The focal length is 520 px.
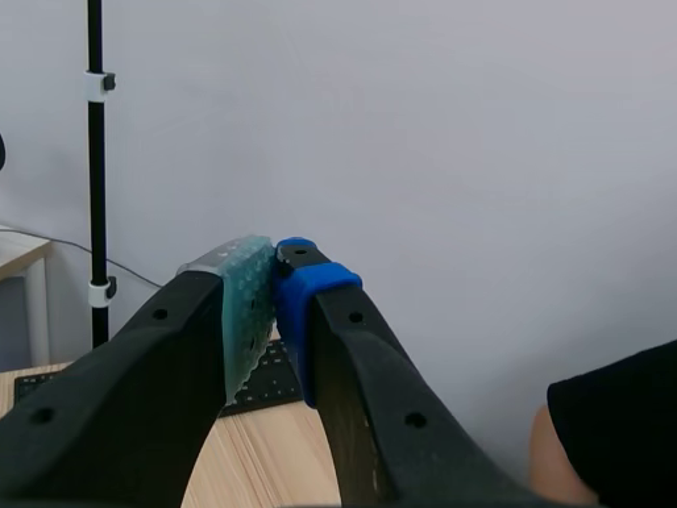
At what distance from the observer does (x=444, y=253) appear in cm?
76.8

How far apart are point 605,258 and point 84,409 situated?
0.771 m

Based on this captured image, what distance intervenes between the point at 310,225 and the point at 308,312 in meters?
0.698

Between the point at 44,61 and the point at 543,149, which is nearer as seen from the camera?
the point at 543,149

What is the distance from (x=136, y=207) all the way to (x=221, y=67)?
27.9cm

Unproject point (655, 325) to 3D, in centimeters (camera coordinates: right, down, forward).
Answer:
(44.9, 10.2, 73.8)

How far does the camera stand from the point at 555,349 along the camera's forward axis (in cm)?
78.5

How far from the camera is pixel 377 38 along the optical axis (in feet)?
2.235

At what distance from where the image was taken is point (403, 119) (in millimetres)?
712

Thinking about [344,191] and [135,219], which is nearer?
[344,191]

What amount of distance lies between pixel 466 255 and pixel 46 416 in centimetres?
73.3

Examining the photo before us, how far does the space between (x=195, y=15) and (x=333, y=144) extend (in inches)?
10.48

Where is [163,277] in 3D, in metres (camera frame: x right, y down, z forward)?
(-0.303, 0.040, 0.889)

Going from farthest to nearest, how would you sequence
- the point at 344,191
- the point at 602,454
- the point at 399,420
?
the point at 344,191 → the point at 602,454 → the point at 399,420

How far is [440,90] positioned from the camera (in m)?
0.689

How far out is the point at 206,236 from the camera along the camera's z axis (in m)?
0.842

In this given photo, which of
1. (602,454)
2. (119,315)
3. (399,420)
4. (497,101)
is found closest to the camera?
(399,420)

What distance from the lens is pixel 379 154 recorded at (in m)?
0.736

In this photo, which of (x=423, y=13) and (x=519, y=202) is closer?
(x=423, y=13)

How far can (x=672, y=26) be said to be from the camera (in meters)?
0.613

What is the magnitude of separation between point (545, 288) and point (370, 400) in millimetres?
747

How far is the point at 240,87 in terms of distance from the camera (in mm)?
739

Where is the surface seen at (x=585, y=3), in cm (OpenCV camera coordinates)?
(30.0, -30.5, 62.2)
